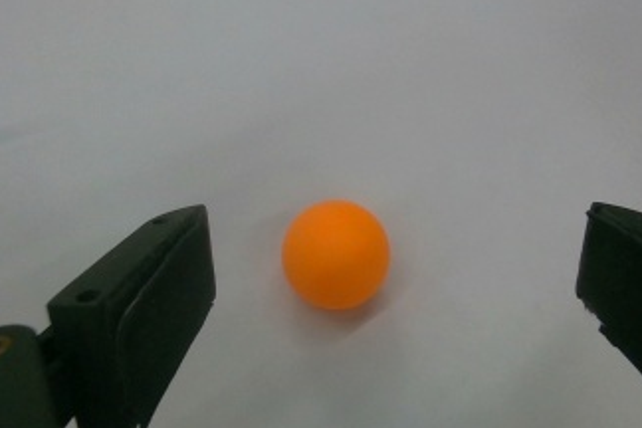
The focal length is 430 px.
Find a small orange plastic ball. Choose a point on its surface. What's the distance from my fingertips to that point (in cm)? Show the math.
Where the fingertips would meet: at (389, 226), depth ~ 11.4 cm
Small orange plastic ball: at (335, 256), depth ~ 14.6 cm
Forward = object depth - fingertip depth = 14.6 - 11.4 = 3.2 cm
Right of the fingertips ~ -1.5 cm
Down from the fingertips ~ 1.2 cm
Distance = sqrt(forward**2 + right**2 + down**2) = sqrt(3.2**2 + (-1.5)**2 + 1.2**2) = 3.7 cm
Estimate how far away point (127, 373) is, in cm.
6.5
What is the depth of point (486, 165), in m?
0.223
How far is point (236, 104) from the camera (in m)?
0.222
